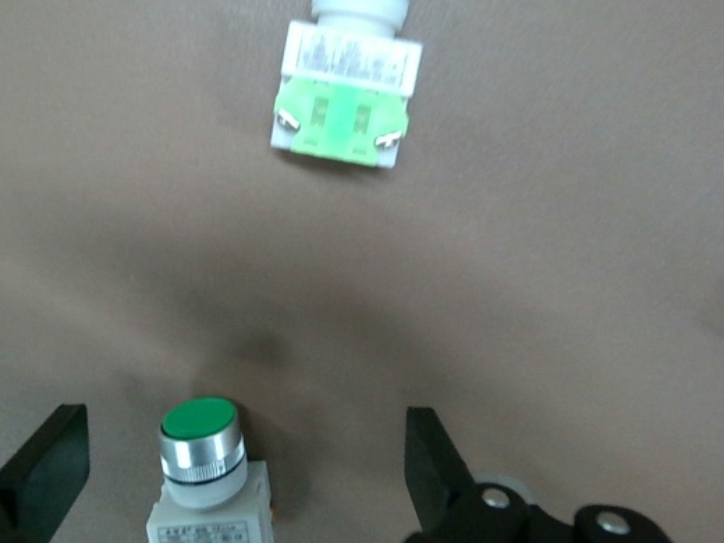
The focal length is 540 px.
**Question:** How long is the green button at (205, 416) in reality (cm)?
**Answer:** It's 2.4 centimeters long.

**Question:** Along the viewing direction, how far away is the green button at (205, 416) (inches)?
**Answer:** That's 7.1 inches.

